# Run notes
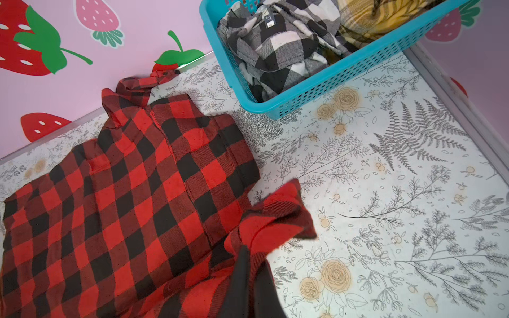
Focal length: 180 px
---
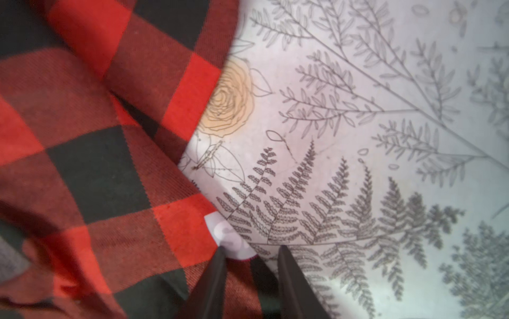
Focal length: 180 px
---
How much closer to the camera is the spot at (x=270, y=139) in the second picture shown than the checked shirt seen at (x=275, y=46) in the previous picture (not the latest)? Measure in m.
0.16 m

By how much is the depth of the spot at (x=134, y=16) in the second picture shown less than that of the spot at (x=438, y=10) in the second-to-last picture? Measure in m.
0.12 m

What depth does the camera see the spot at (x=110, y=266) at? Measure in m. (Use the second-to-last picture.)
0.33 m

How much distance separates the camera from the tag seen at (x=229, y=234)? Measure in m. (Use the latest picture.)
0.09 m

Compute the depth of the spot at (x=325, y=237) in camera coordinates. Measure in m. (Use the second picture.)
0.10 m

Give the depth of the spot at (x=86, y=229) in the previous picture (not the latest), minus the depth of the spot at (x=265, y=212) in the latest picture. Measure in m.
0.26 m

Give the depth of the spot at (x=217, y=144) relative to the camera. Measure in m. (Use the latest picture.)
0.10 m

